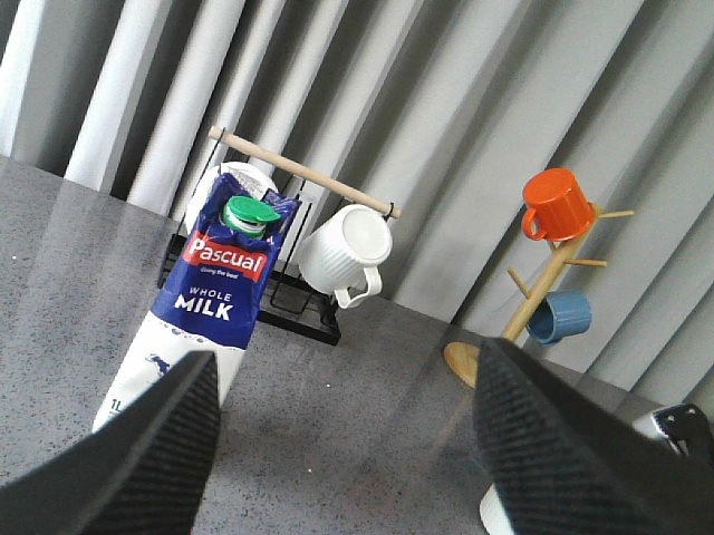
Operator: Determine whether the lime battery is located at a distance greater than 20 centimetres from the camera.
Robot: Not in frame
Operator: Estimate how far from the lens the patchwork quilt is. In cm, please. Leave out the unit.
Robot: Not in this picture
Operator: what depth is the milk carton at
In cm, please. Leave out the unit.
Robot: 35.3
